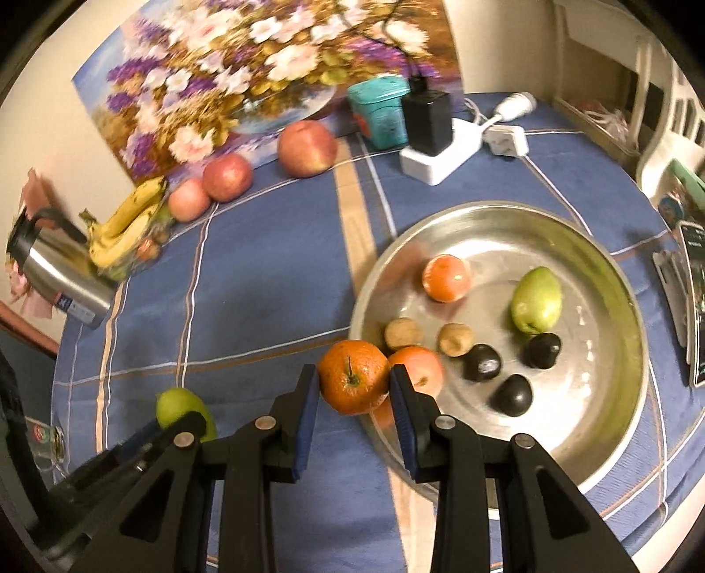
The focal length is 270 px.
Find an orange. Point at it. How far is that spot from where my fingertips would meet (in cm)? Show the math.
Where the fingertips would meet: at (353, 376), depth ≈ 12.9 cm
Orange: at (446, 273), depth ≈ 18.5 cm
Forward = object depth - fingertip depth = 18.5 - 12.9 = 5.6 cm
Right of the fingertips ≈ 6.7 cm
Down from the fingertips ≈ -5.7 cm
Distance = √(forward² + right² + down²) = √(5.6² + 6.7² + (-5.7)²) = 10.4 cm
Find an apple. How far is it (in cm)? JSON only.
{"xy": [307, 150], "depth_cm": 28.5}
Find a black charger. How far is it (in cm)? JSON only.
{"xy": [427, 110], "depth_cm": 19.8}
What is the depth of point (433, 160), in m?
0.247
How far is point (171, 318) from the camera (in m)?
0.283
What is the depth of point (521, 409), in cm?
13.9
